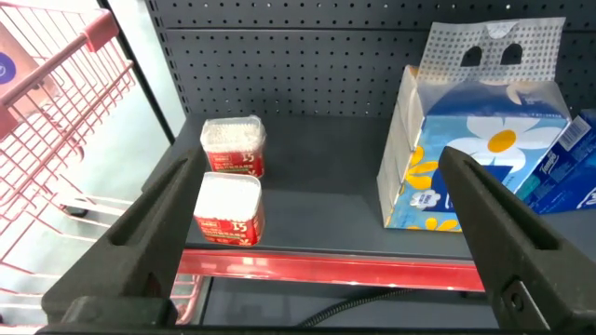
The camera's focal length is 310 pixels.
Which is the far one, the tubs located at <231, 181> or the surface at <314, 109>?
The surface at <314, 109>, it's more distant.
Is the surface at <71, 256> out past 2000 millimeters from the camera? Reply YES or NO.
NO
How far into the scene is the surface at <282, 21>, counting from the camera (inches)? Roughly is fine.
Close to 19 inches.
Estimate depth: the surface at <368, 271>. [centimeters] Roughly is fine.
41 centimeters or so.
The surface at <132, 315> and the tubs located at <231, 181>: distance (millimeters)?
332 millimeters
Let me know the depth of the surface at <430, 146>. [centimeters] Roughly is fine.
The surface at <430, 146> sits about 31 centimeters away.
